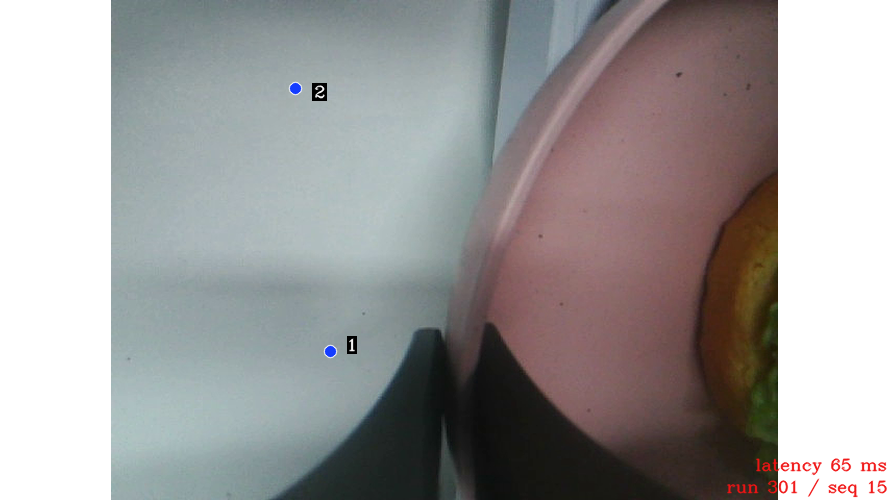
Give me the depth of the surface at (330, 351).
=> I'd say 0.201 meters.
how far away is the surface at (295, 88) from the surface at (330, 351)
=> approx 0.082 meters
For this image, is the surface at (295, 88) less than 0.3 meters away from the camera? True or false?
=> true
